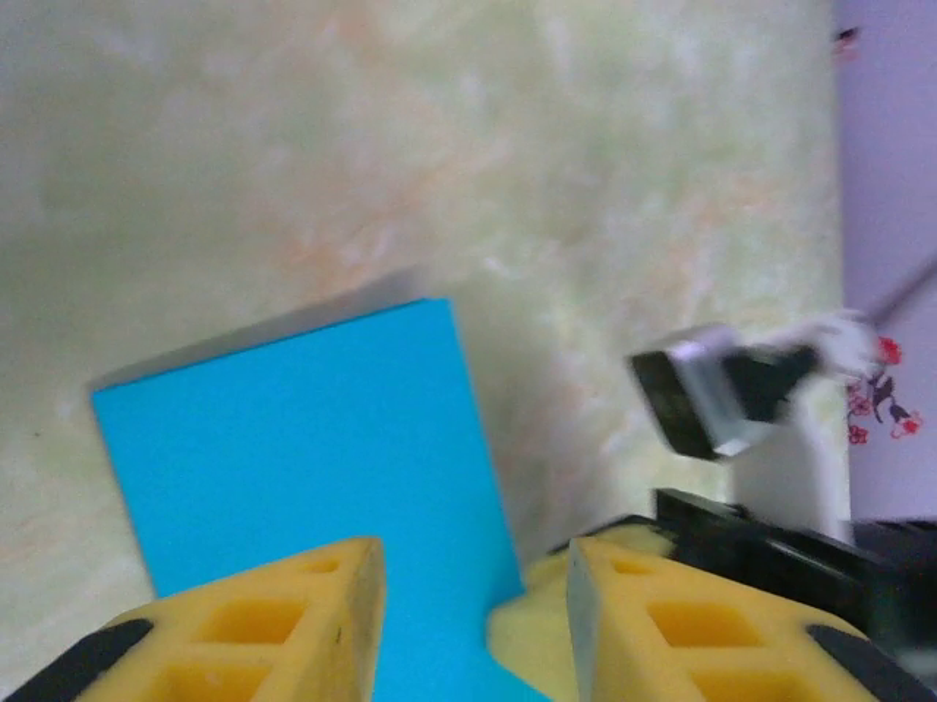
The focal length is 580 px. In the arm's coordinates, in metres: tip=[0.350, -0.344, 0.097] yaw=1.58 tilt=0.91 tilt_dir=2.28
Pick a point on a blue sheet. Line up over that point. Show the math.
Blue sheet: at (261, 454)
Where the gripper would land: (273, 466)
Gap right in the picture ≈ -0.003 m
Gap up in the picture ≈ 0.004 m
Picture right, in the arm's axes = (cos(yaw), sin(yaw)) = (cos(1.58), sin(1.58)) = (-0.009, 1.000)
Picture up, in the arm's axes = (-sin(yaw), cos(yaw)) = (-1.000, -0.009)
Move = gap right × picture right + gap up × picture up = -0.003 × (-0.009, 1.000) + 0.004 × (-1.000, -0.009) = (-0.004, -0.003) m
New position = tip + move = (0.350, -0.344) + (-0.004, -0.003) = (0.346, -0.347) m
Distance to move = √((-0.004)² + (-0.003)²) = 0.005 m
Lined up to begin with (within 0.02 m)? 0.005 < 0.02, so yes
